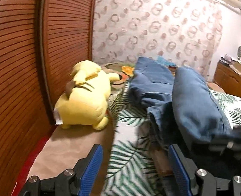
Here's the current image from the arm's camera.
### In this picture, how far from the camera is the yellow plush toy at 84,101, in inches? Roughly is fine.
20 inches

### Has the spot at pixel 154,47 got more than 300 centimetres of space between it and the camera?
no

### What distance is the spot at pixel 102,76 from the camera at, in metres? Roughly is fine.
0.72 metres

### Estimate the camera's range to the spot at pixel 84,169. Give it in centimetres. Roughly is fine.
8 centimetres

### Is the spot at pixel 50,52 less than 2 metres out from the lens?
yes

